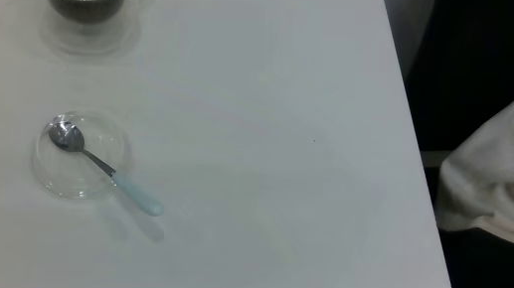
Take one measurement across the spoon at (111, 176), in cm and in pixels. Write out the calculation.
Actual size ~ 12.3 cm
Endpoints: (54, 125), (154, 215)
Apparent size = sqrt((154 - 54)**2 + (215 - 125)**2) = 135 px
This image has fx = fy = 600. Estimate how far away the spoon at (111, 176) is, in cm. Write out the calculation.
Depth = focal length * actual size / apparent size = 600 * 12.3 / 135 = 54.7 cm
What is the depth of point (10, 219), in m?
0.498
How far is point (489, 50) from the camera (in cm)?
88.1
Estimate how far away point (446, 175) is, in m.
0.778
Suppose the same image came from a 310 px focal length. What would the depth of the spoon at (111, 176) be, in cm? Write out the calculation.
Depth = focal length * actual size / apparent size = 310 * 12.3 / 135 = 28.2 cm
